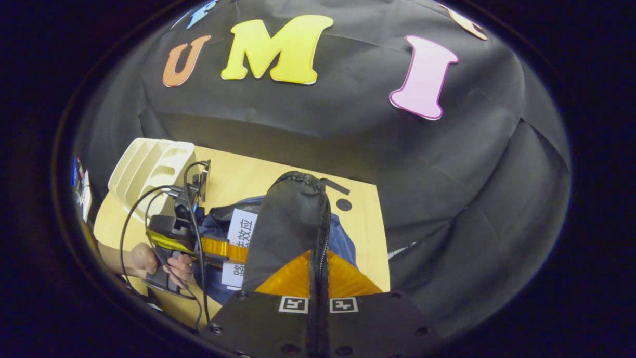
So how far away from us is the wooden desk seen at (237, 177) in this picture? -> 59.0 centimetres
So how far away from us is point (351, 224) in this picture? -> 50.9 centimetres
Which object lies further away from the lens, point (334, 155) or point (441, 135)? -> point (334, 155)
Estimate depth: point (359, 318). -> 4.7 centimetres
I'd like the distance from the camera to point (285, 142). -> 59.6 centimetres
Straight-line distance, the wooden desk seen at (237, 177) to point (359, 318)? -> 63.2 centimetres
